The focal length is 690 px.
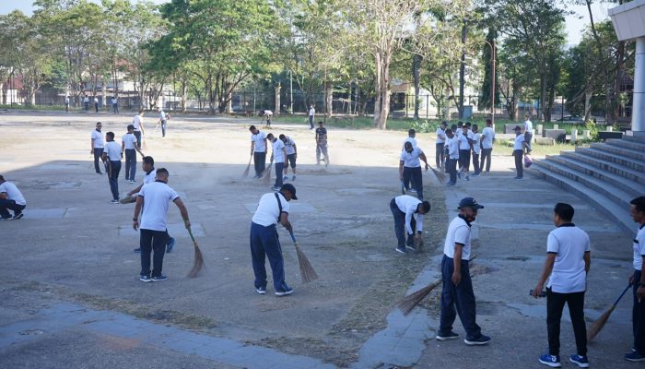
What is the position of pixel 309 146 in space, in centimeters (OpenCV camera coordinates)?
(-65, -187, 3347)

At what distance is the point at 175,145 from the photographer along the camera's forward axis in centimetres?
3272

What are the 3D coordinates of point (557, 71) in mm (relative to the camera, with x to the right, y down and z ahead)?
(19382, -9329, 56625)

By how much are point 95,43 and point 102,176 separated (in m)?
50.1

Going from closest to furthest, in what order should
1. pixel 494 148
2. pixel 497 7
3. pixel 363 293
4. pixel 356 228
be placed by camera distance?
pixel 363 293
pixel 356 228
pixel 494 148
pixel 497 7

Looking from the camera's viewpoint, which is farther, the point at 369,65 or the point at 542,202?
the point at 369,65

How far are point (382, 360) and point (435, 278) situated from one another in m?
3.27

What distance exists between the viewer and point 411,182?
16891 millimetres

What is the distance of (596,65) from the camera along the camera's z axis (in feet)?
176

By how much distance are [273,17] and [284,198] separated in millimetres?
54238

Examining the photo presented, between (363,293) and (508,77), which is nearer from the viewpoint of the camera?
(363,293)

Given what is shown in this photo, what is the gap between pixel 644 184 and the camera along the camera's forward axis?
605 inches

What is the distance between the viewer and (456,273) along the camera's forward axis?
7.13 metres

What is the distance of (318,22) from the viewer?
52438mm

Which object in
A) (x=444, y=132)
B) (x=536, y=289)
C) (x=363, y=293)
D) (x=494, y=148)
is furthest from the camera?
(x=494, y=148)

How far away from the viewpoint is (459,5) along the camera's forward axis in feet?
144

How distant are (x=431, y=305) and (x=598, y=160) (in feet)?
44.8

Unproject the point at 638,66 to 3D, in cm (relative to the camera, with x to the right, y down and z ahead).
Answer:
(1024, -381, 2223)

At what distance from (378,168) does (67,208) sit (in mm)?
12238

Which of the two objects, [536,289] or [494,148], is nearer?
[536,289]

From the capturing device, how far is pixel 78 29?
218 ft

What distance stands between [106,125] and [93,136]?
956 inches

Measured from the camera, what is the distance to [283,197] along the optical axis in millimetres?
9156
